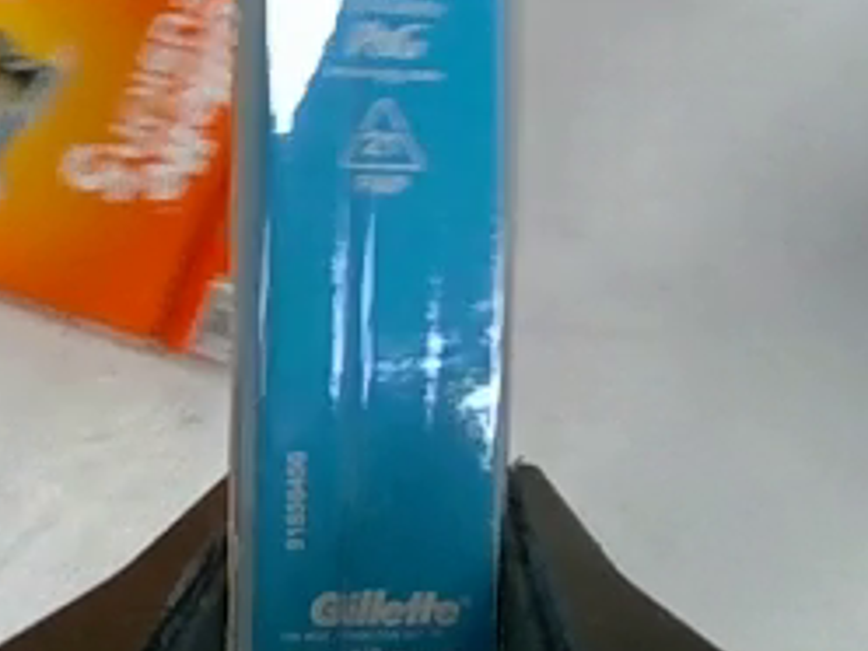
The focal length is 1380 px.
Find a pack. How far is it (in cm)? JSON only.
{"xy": [376, 278], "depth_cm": 11.0}
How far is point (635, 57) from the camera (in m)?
0.402
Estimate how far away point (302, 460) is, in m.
0.108
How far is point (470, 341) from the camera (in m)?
0.113
